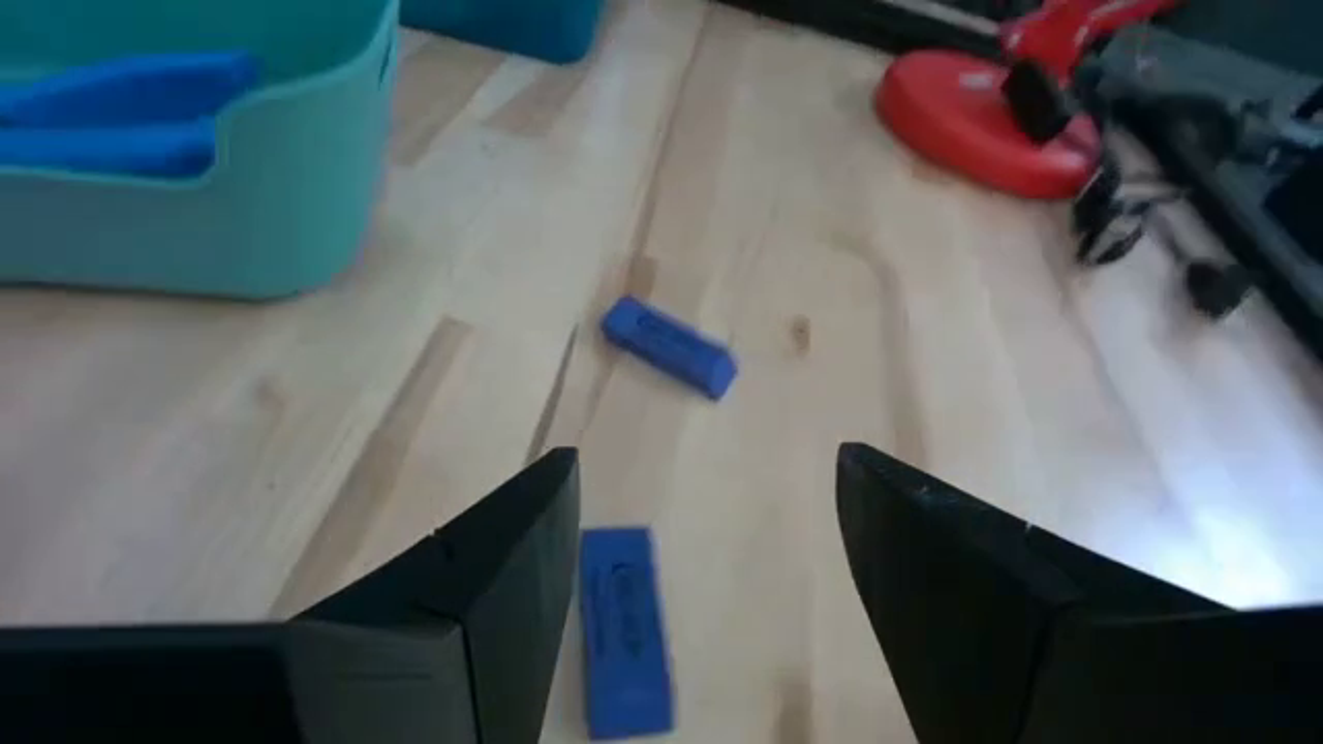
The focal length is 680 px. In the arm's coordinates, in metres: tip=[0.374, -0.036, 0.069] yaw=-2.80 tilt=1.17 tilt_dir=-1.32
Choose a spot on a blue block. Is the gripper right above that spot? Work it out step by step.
Blue block: at (619, 625)
Going straight down, the gripper lands at: (636, 663)
Error right in the picture ≈ -0.004 m
Error up in the picture ≈ 0.009 m
Picture right, in the arm's axes = (cos(yaw), sin(yaw)) = (cos(-2.80), sin(-2.80)) = (-0.942, -0.335)
Picture up, in the arm's axes = (-sin(yaw), cos(yaw)) = (0.335, -0.942)
Move = error right × picture right + error up × picture up = -0.004 × (-0.942, -0.335) + 0.009 × (0.335, -0.942) = (0.007, -0.007) m
Goal = tip + move = (0.374, -0.036) + (0.007, -0.007) = (0.381, -0.043) m
Length of the move = √(0.007² + (-0.007)²) = 0.010 m
Lined up (within 0.02 m)? 0.010 < 0.02, so yes
